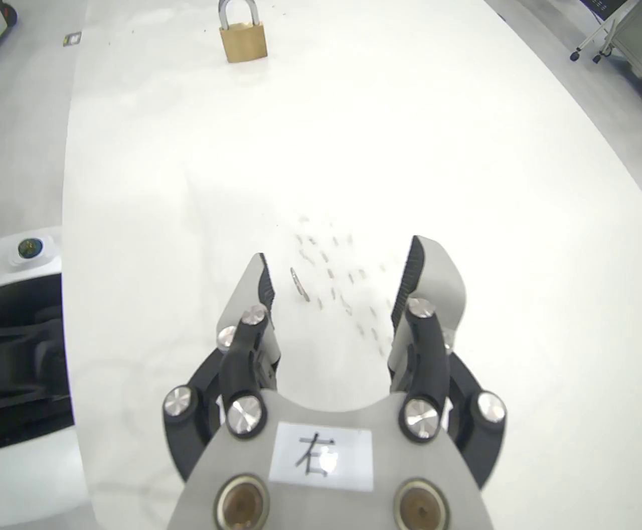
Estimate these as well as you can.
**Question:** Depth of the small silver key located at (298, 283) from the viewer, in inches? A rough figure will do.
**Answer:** Its depth is about 7 inches.

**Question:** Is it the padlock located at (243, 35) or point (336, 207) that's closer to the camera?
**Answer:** point (336, 207)

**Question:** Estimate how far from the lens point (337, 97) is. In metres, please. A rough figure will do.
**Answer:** About 0.25 metres from the camera.

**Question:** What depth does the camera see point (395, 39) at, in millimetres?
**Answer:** It's about 288 millimetres away.

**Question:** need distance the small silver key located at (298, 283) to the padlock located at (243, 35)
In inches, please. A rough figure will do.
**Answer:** Approximately 10 inches.

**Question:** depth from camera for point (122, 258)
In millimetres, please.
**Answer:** It's 175 millimetres away.

